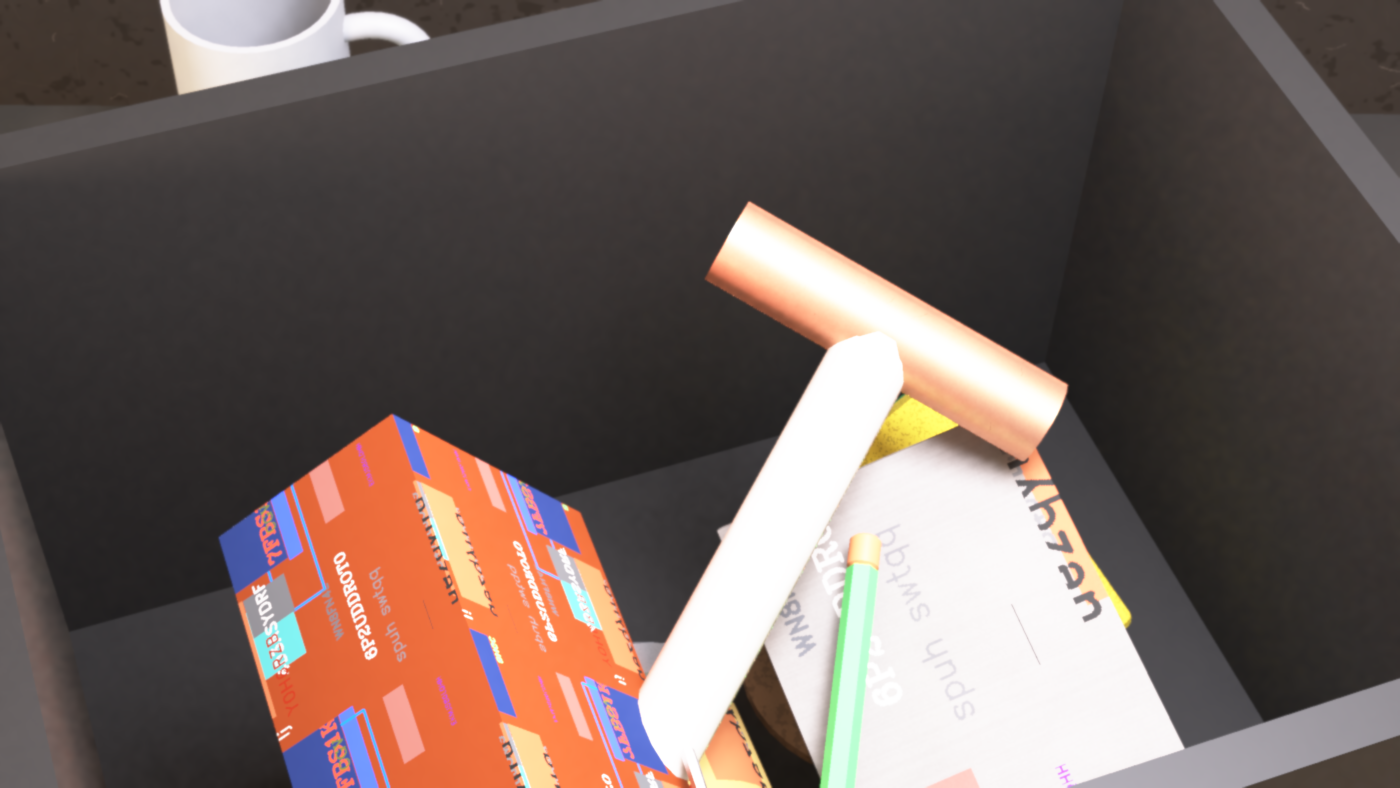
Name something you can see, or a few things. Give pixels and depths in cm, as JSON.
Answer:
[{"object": "hammer", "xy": [821, 451], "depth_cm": 67.2}]

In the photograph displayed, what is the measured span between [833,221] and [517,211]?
0.12 meters

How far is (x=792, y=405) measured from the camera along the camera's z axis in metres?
0.85

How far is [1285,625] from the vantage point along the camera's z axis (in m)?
0.75

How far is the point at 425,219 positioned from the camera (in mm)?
709

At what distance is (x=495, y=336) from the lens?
762 mm

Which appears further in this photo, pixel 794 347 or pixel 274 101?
pixel 794 347

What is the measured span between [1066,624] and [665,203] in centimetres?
18.6

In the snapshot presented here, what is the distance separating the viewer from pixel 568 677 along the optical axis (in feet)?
2.05

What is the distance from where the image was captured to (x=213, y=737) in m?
0.77

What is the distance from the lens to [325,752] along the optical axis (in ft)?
1.97

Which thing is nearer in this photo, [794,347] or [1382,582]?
[1382,582]

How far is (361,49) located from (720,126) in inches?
19.28

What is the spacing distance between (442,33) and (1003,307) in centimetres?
42.3

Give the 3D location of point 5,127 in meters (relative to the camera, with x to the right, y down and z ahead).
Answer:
(-0.288, -0.110, 0.959)

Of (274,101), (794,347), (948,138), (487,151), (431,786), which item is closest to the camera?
(431,786)

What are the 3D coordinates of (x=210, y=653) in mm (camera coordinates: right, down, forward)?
(-168, 89, 793)

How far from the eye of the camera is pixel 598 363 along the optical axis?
79.1cm
